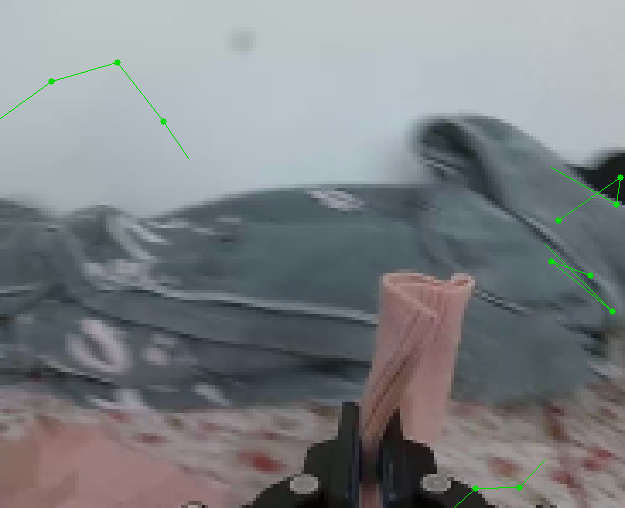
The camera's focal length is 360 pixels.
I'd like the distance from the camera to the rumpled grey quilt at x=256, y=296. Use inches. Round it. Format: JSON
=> {"estimate_in": 16}
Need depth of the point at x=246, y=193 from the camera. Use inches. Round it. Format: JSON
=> {"estimate_in": 28}
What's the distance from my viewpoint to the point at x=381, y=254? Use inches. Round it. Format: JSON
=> {"estimate_in": 17}
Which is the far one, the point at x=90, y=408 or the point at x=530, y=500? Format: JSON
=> {"estimate": "point at x=90, y=408"}
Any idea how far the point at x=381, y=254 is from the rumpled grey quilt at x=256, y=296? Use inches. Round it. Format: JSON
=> {"estimate_in": 6}
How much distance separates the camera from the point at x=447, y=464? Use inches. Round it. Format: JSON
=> {"estimate_in": 12}
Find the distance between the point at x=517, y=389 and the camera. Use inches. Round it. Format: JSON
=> {"estimate_in": 14}
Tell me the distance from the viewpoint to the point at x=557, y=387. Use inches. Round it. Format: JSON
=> {"estimate_in": 12}
